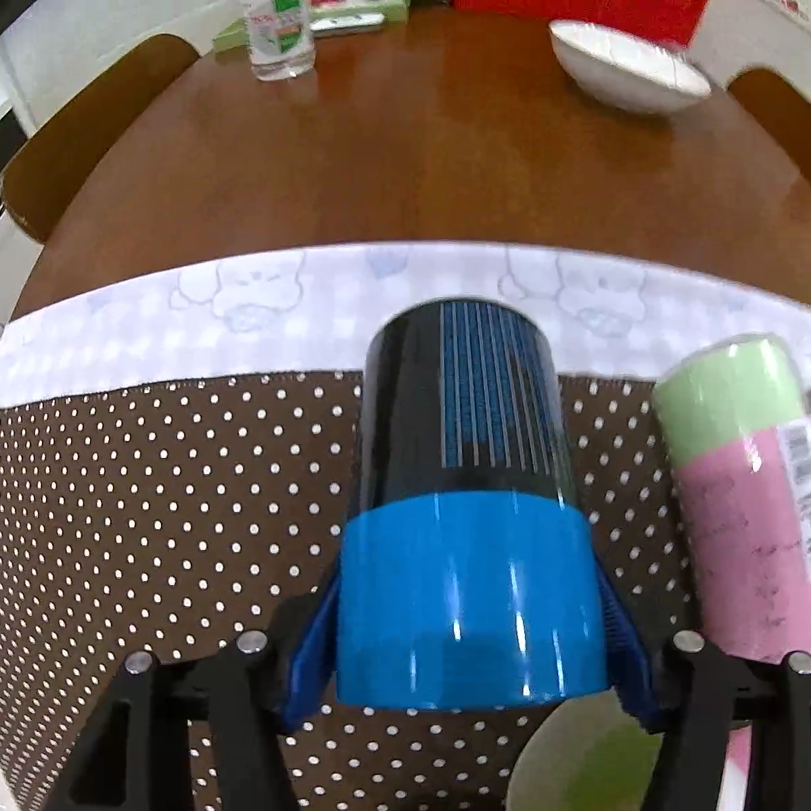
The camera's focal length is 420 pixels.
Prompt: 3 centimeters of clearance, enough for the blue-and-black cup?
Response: nope

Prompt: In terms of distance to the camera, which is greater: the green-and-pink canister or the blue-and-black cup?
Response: green-and-pink canister

